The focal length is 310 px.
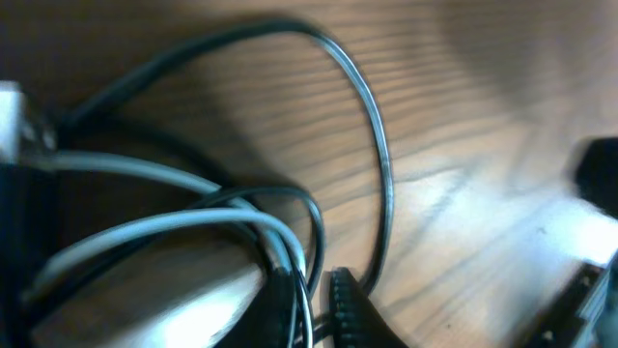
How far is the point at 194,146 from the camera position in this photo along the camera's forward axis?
0.086 m

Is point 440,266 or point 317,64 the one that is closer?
point 317,64

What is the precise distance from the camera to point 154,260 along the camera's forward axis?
3.36 inches

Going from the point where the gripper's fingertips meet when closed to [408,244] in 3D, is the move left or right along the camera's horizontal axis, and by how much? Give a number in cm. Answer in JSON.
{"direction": "right", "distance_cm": 4.9}

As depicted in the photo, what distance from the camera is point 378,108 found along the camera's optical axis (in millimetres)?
125

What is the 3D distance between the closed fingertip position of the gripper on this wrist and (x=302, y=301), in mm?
13

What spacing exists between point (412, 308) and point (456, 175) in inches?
2.93

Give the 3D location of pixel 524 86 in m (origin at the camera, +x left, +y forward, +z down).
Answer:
(-0.136, 0.198, -0.056)

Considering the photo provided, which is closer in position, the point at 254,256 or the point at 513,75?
the point at 254,256

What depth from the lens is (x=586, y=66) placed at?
258 mm

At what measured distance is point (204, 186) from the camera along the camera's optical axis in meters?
0.087

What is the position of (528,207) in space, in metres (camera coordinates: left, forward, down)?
(-0.165, 0.236, 0.025)

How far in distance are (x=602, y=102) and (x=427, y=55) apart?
0.282 metres

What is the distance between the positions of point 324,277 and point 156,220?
69mm

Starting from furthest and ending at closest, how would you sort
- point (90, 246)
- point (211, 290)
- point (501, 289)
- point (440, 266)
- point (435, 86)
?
1. point (501, 289)
2. point (440, 266)
3. point (435, 86)
4. point (211, 290)
5. point (90, 246)

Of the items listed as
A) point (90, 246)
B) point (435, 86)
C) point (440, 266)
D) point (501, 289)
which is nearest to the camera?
point (90, 246)

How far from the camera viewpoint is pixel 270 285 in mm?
78

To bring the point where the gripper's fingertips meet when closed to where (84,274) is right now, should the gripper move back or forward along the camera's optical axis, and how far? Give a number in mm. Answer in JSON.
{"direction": "back", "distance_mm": 22}

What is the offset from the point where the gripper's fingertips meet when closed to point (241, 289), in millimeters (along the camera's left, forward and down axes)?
(22, 8, 4)

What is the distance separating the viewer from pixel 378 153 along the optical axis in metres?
0.130

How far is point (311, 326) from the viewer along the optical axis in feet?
0.352

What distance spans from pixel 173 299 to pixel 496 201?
196mm

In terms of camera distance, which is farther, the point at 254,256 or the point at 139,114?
the point at 254,256

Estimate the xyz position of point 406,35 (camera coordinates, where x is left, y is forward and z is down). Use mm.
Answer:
(-39, 127, -57)

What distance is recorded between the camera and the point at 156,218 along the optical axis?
3.12 inches

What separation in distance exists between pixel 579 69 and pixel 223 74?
0.296 m

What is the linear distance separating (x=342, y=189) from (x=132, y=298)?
76mm
